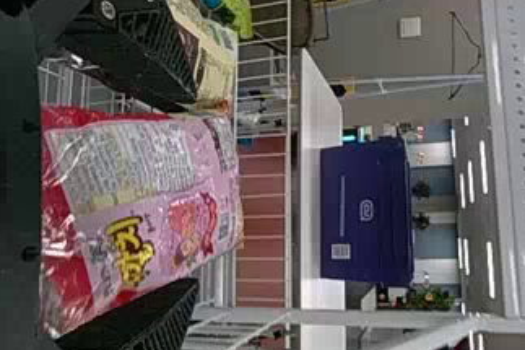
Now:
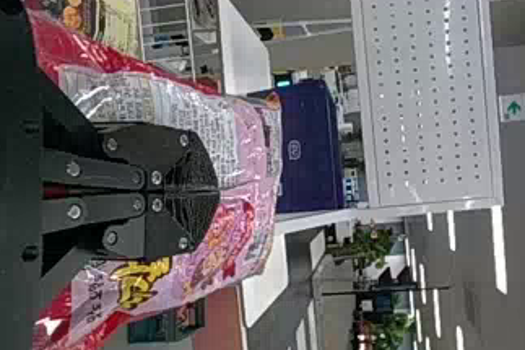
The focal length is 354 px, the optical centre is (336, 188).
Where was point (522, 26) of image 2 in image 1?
out of view
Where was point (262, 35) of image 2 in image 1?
[334, 91]
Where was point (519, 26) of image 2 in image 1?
out of view
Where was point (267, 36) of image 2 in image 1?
[339, 92]
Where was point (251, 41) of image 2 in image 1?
[327, 97]
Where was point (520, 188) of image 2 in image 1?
out of view
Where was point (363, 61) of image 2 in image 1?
[501, 124]
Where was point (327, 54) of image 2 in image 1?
[397, 111]
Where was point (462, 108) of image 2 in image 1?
out of view
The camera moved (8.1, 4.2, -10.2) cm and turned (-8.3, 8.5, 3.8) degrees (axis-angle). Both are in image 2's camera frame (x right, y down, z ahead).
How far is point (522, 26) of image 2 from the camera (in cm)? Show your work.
Match in image 1: out of view, so can't triangulate
Depth ~ 238.6 cm
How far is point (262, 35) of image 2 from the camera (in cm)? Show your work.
Match in image 1: (334, 91)
Lens distortion: small
With the camera's turn undone = (334, 91) rotated by (8.3, -8.5, -3.8) degrees = (271, 34)
Parallax in x = 271 - 262 = 9 px, too small to triangulate
Depth ~ 225.8 cm
